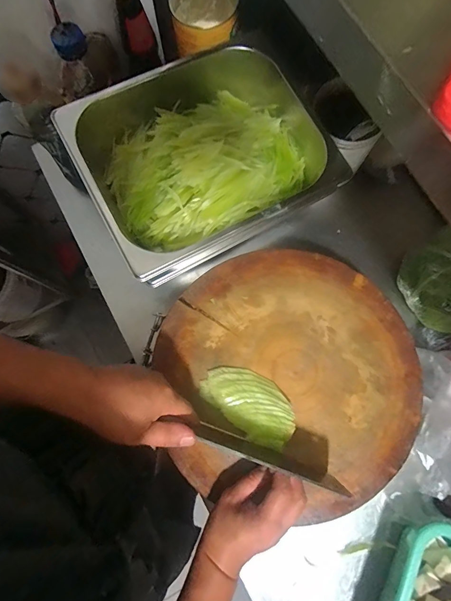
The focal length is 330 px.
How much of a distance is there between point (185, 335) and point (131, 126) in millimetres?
329

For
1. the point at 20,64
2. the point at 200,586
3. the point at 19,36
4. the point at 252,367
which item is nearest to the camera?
the point at 200,586

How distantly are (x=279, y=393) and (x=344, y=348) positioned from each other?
11.6cm

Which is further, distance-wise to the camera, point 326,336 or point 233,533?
point 326,336

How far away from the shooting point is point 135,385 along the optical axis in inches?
13.53

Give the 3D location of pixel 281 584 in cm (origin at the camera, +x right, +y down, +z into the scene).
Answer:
(8.1, 41.3, 48.7)

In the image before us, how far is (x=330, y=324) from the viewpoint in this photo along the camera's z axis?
19.16 inches

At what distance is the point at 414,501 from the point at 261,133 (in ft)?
1.92

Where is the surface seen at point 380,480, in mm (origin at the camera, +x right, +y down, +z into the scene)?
(203, 237, 439)

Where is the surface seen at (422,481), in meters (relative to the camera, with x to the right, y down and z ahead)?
(0.265, 0.243, 0.449)

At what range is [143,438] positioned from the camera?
1.120 feet

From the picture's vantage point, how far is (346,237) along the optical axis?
61.0cm

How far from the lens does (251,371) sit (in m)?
0.47

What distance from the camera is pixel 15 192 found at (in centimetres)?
92.2

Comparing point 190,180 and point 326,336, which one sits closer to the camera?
point 190,180

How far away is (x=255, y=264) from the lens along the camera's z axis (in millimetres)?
504

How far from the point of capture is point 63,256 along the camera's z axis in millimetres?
983

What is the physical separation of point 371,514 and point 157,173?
0.59 metres

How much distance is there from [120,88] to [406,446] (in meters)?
0.62

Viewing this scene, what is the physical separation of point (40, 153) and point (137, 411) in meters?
0.56

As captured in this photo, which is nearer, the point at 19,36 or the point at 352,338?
the point at 352,338

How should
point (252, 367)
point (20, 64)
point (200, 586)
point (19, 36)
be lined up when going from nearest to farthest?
point (200, 586) → point (252, 367) → point (19, 36) → point (20, 64)

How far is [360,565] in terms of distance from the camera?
1.591ft
